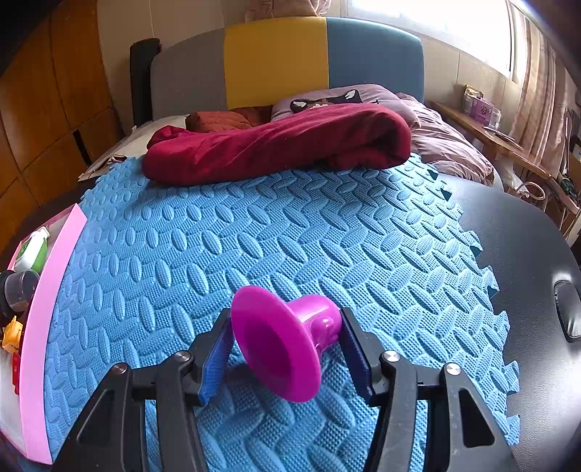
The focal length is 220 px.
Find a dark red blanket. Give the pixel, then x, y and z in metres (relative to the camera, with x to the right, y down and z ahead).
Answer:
[275, 145], at (-0.010, -0.107, 0.201)

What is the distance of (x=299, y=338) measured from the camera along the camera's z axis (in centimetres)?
7.2

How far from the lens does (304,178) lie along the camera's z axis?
0.727ft

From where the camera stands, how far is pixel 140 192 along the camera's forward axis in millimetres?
232

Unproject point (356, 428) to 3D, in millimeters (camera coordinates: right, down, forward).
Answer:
(36, 89, 83)

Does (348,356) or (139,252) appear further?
(139,252)

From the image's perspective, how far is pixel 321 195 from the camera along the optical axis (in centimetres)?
20.1

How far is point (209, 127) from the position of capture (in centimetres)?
41.5

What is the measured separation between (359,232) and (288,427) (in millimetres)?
144

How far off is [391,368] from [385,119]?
0.203m

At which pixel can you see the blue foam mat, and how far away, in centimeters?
(254, 236), 17.1 centimeters

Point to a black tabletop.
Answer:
[526,236]

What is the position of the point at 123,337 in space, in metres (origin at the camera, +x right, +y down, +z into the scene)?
(-0.113, 0.058, 0.116)

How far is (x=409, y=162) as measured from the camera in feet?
0.845

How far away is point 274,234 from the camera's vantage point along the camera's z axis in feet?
0.563

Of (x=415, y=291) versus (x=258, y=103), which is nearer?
(x=415, y=291)

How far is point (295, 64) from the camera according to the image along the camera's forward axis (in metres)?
0.562

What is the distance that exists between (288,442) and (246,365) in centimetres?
4.9

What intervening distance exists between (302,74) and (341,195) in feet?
2.235

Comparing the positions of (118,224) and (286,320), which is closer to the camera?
(286,320)
